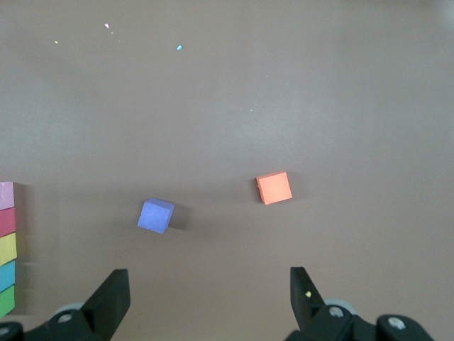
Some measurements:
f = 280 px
How wide is the loose purple foam cube, so I know how far to open the claw in centimetres? Answer: 6.9cm
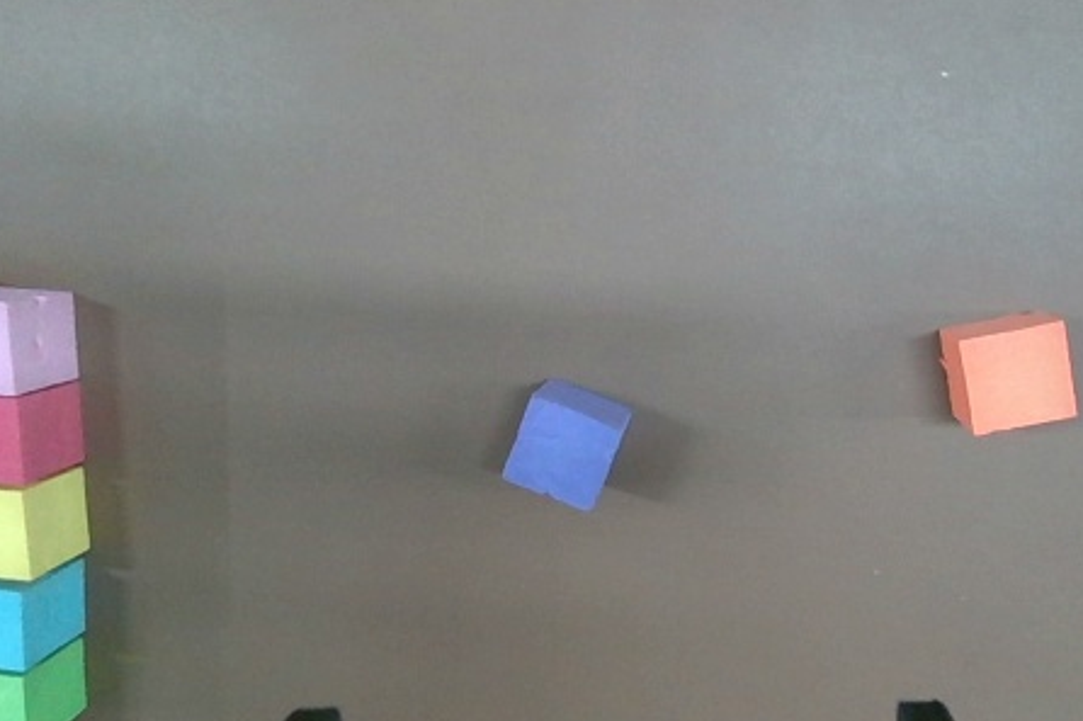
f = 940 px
How wide is the loose purple block located at (564, 447), so I know how far to open the claw in centimetres? Answer: 6.3cm
